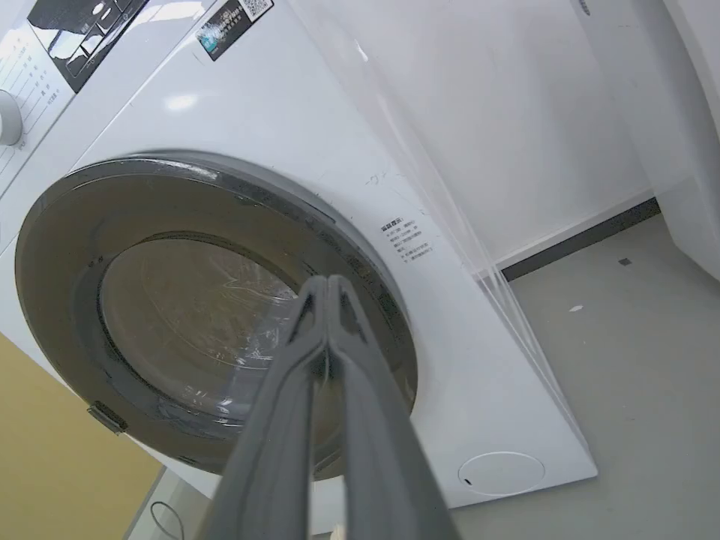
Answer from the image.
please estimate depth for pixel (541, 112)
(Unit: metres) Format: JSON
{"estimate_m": 0.76}

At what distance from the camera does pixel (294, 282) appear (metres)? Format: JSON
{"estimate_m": 0.36}

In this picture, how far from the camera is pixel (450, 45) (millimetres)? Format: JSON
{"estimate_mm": 701}

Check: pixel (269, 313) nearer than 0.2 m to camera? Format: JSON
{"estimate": false}

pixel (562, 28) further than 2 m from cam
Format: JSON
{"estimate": false}

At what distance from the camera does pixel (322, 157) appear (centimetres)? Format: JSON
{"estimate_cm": 32}

